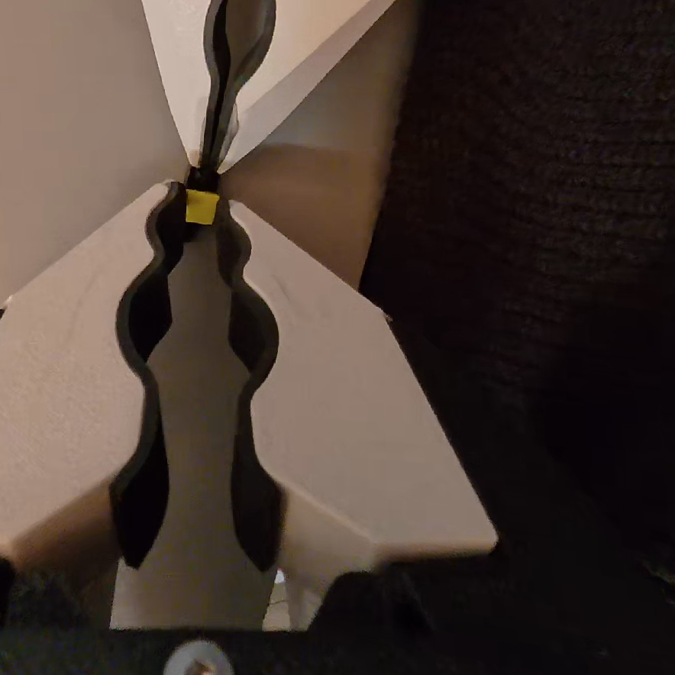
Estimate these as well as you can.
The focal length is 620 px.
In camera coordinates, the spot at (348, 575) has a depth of 66 millimeters.
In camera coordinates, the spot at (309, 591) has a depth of 81 millimeters.
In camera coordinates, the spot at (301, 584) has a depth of 80 millimeters.
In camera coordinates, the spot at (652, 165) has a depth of 148 millimeters.
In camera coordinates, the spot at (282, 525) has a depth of 75 millimeters.
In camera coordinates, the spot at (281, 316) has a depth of 96 millimeters.
